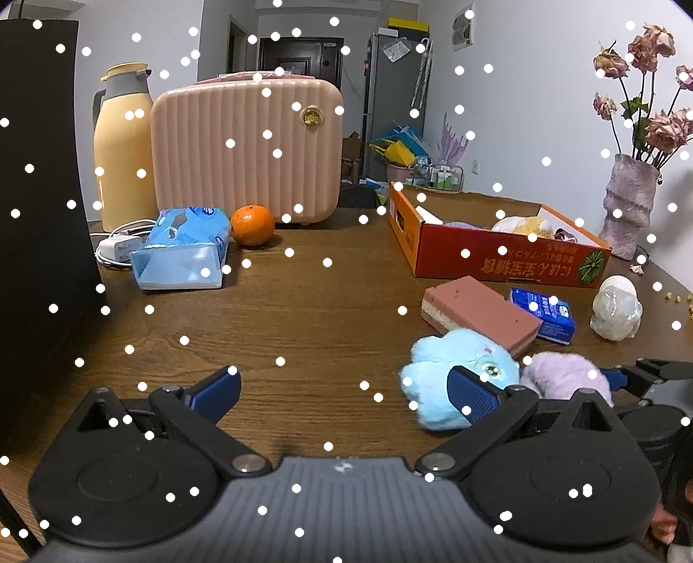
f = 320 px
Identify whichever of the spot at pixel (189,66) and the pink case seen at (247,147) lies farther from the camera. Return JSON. {"value": "spot at pixel (189,66)"}
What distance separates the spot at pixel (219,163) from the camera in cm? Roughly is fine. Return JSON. {"value_cm": 44}
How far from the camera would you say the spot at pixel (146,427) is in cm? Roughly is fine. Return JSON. {"value_cm": 8}
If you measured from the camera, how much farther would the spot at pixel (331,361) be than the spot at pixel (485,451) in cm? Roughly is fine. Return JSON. {"value_cm": 19}
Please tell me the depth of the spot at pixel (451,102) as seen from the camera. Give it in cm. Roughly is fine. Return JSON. {"value_cm": 207}
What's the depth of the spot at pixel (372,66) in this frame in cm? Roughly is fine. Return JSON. {"value_cm": 244}
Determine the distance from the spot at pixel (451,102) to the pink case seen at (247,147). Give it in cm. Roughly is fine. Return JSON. {"value_cm": 225}
